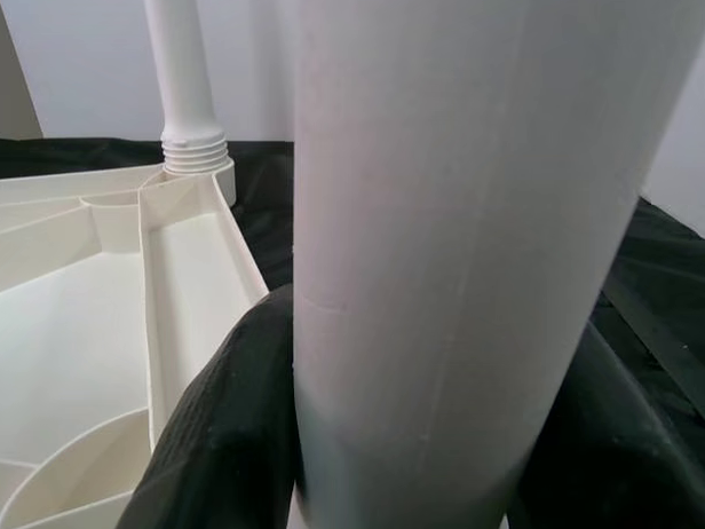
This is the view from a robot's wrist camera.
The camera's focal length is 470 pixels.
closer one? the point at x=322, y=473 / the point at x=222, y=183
the point at x=322, y=473

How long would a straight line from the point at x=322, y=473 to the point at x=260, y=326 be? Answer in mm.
22 mm

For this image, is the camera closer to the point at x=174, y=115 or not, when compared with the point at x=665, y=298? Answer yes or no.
no

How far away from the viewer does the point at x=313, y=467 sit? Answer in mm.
64 mm

